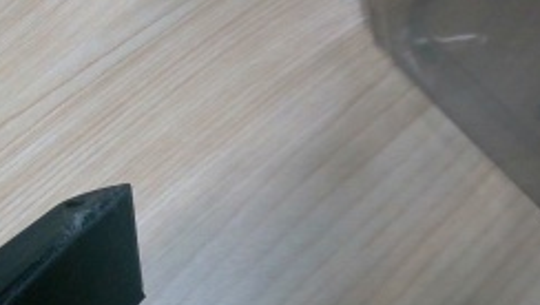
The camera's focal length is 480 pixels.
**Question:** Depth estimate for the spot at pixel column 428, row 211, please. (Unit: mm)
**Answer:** 140

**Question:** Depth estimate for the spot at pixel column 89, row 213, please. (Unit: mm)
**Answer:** 78

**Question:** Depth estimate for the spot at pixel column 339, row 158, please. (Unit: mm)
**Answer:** 154

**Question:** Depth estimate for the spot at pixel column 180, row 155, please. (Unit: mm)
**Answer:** 169

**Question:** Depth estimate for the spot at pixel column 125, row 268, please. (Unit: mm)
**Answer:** 85

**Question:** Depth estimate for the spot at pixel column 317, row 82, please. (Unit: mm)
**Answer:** 169

